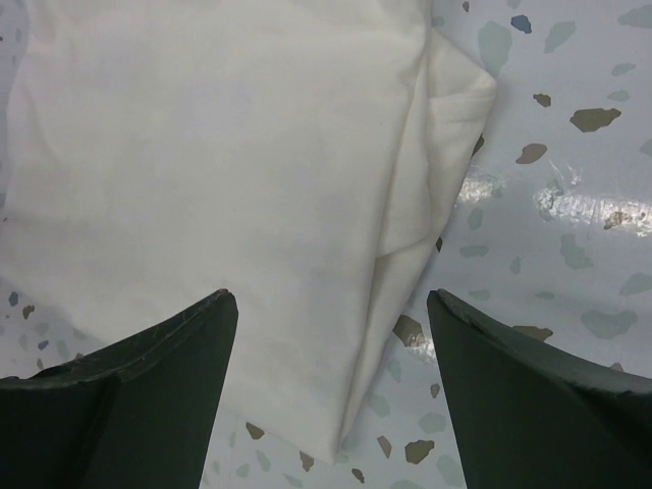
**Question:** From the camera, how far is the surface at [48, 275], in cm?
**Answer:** around 32 centimeters

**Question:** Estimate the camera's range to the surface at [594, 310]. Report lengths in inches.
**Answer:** around 7 inches

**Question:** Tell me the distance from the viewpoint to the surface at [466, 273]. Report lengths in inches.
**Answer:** around 8 inches

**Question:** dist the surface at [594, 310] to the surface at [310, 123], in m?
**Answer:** around 0.17 meters

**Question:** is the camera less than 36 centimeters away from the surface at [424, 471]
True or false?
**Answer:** true

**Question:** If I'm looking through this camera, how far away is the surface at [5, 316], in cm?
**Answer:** around 37 centimeters

